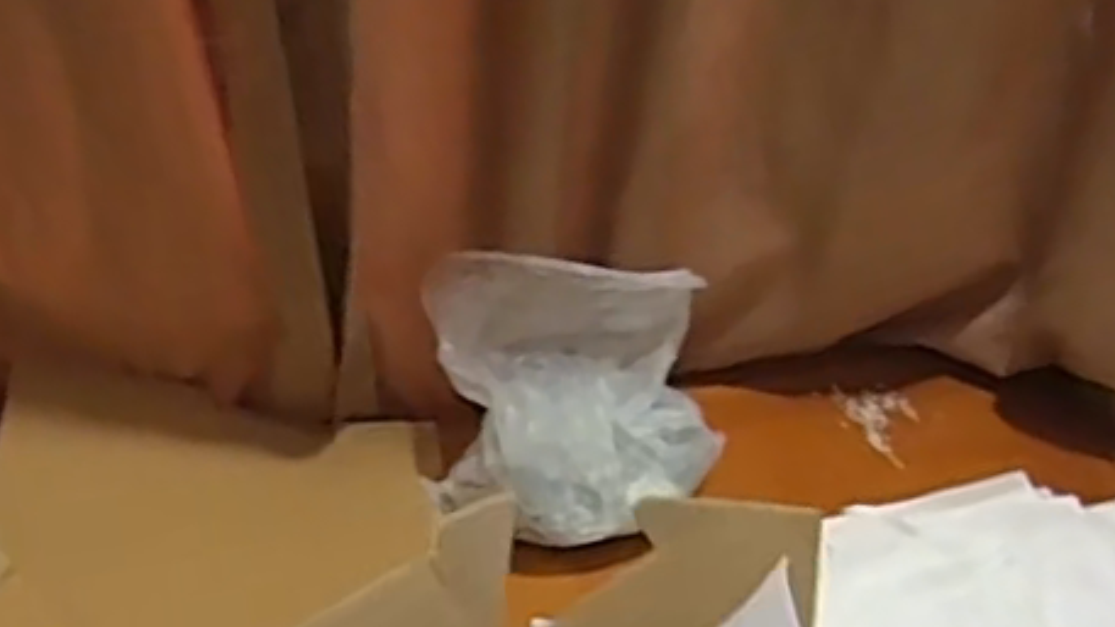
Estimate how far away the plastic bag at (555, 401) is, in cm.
96.0
